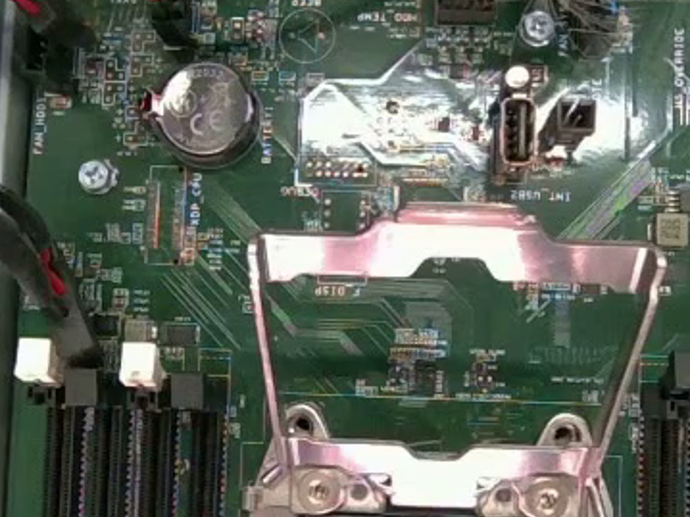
> If I'm looking through this camera, how far away is point (114, 29)?
6.9 inches
> What's the camera depth reading for point (252, 327)?
6.4 inches
> What's the camera depth reading for point (10, 464)?
6.3 inches
> Find the distance between point (566, 137) and the camera.
6.3 inches
> For this image, determine the depth of point (408, 285).
6.3 inches
> the depth at point (667, 492)?
5.9 inches
> I'm checking: point (564, 145) further than 3 inches from the camera? Reply YES or NO.
YES
